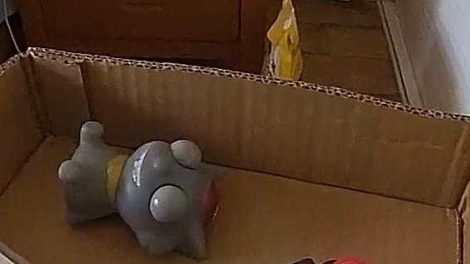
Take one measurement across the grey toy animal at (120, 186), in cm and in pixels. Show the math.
True span ≈ 7.5 cm
Endpoints: (58, 174), (216, 206)
Apparent span = √((216 - 58)² + (206 - 174)²) = 161 px
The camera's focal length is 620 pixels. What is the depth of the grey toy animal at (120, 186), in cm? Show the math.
Depth = focal length × true span / apparent span = 620 × 7.5 / 161 = 28.9 cm
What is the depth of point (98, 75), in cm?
31.0
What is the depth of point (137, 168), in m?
0.277
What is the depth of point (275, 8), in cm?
123.4
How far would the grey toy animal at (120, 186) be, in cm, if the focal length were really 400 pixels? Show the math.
Depth = focal length × true span / apparent span = 400 × 7.5 / 161 = 18.6 cm
